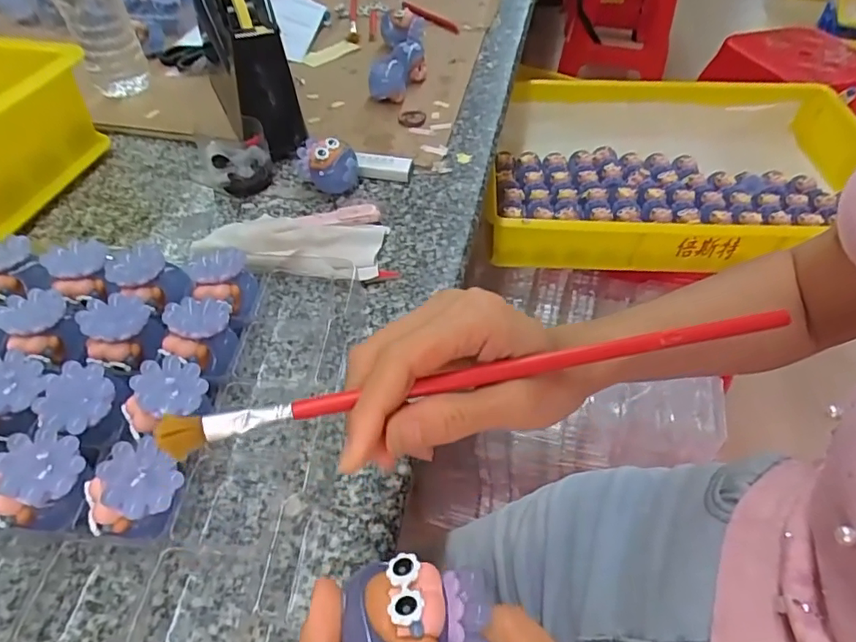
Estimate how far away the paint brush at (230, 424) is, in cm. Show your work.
Edge pixels: (152, 432), (787, 323)
Physical span parallel to the image plane ≈ 26.3 cm
Span in the image = sqrt((787 - 152)^2 + (432 - 323)^2) = 644 px
Focal length ≈ 540 px
Distance = focal length * physical span / span in the image = 540 * 26.3 / 644 = 22.1 cm
